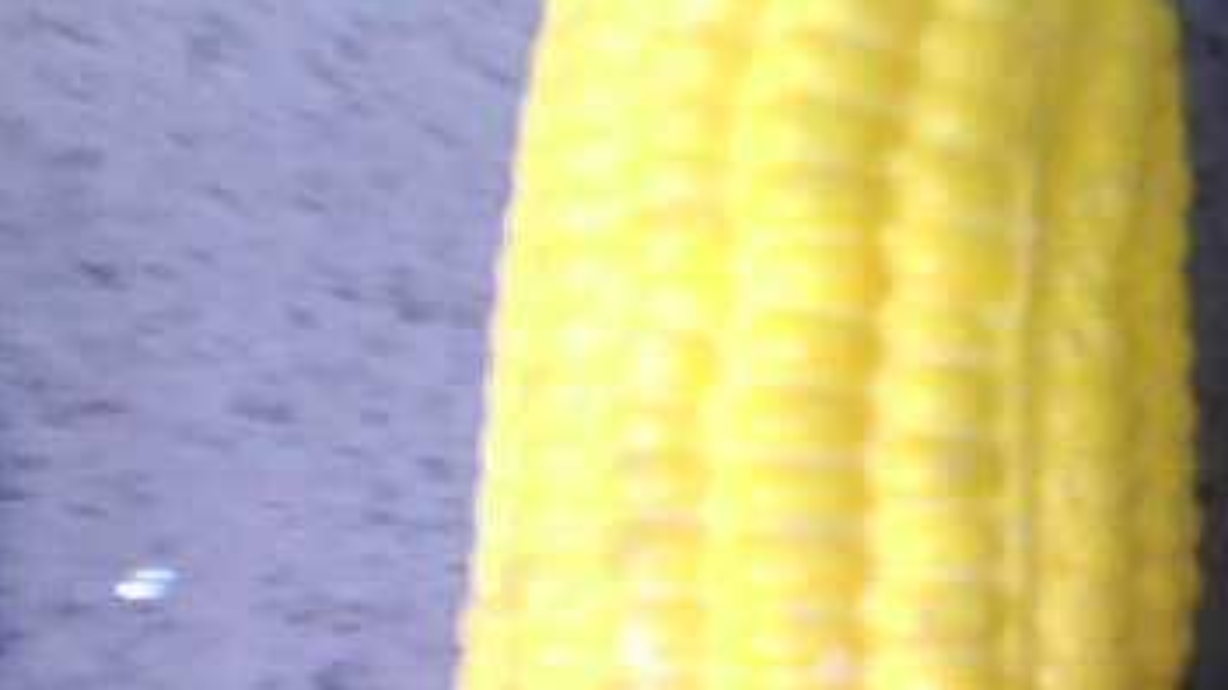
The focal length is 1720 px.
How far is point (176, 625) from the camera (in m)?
0.183
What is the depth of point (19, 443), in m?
0.190
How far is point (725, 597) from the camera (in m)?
0.091
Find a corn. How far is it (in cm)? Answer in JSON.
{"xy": [834, 565], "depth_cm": 9.1}
